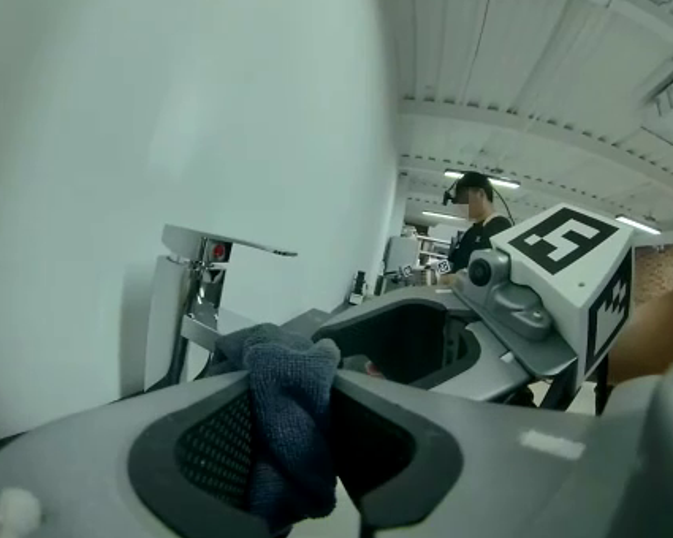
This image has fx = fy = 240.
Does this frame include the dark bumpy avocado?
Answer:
No.
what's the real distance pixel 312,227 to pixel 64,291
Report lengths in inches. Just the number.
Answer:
20.8
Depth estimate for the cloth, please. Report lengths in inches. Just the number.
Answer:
3.4
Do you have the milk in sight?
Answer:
No.
